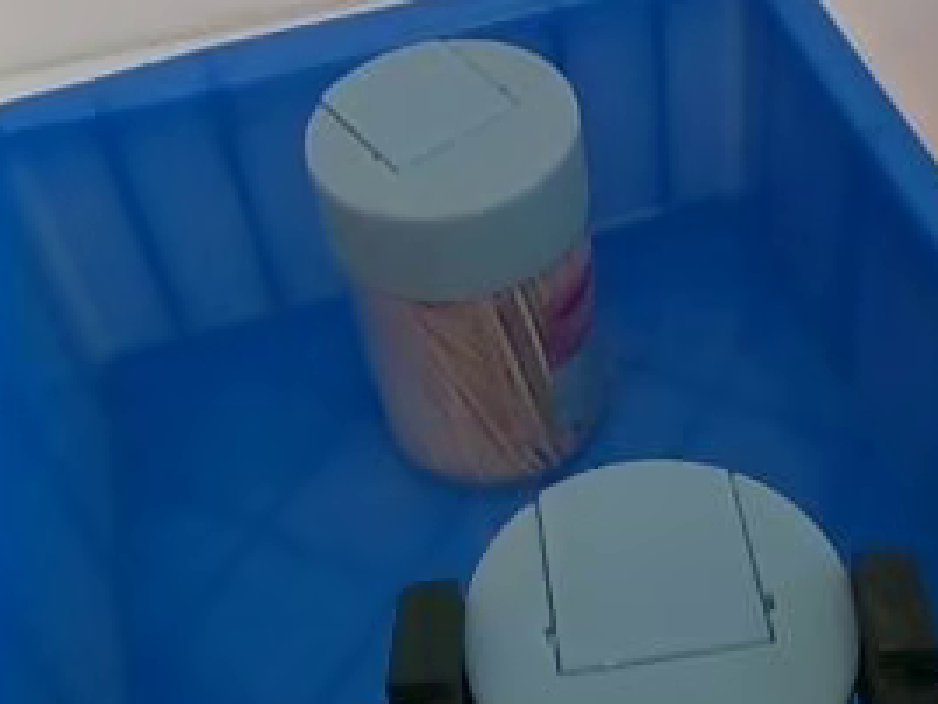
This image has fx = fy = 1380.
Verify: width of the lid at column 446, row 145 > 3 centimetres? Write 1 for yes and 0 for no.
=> 1
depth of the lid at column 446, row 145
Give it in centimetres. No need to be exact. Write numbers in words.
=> Twenty-three centimetres.
